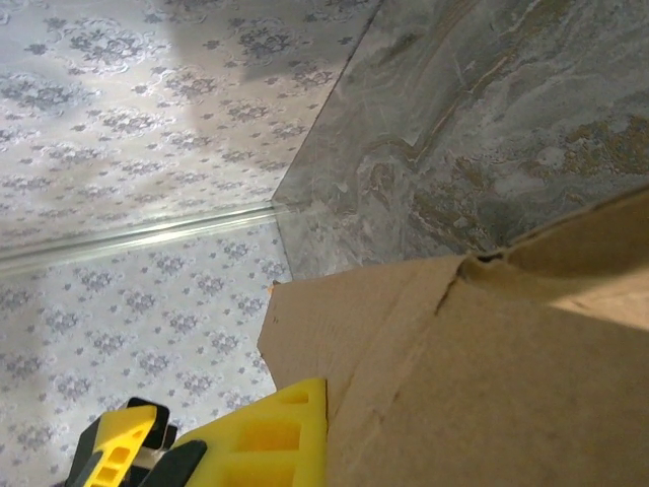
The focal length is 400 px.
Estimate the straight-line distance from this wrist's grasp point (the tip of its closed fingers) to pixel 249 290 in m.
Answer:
0.728

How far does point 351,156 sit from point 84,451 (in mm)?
365

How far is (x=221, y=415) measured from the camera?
73.1 cm

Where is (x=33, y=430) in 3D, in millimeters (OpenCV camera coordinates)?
(-475, 304, 639)

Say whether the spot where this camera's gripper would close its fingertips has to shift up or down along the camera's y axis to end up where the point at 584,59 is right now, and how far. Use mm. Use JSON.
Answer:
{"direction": "up", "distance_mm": 131}

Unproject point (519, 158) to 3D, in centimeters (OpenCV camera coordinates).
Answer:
(12.3, -5.4, 25.0)

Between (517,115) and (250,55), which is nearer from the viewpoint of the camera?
(517,115)

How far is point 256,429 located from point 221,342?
73.2 centimetres

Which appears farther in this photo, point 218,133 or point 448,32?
point 218,133

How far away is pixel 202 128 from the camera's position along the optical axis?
471 mm

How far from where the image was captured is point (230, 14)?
315mm

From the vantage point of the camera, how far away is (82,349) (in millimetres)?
686

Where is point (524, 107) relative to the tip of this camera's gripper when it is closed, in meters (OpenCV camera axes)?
(0.120, -0.119, 0.146)

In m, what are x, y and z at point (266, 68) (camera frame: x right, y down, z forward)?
(-0.060, -0.175, 0.393)

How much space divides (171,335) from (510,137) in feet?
2.215

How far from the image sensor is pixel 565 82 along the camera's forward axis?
0.701 feet

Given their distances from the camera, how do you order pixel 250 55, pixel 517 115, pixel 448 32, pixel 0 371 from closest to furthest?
pixel 517 115 < pixel 448 32 < pixel 250 55 < pixel 0 371

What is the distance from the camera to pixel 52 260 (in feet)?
2.283

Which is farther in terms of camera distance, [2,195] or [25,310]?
[25,310]

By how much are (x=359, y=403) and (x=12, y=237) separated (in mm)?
746

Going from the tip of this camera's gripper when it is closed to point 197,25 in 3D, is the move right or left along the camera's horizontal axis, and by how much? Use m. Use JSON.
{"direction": "left", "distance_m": 0.105}

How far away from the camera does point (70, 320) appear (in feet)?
2.266

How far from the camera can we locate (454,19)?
0.900 ft

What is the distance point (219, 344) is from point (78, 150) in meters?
0.444

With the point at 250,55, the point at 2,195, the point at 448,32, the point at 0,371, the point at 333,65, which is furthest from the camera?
the point at 0,371

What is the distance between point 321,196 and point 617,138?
40.2 centimetres

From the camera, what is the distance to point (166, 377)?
717 mm
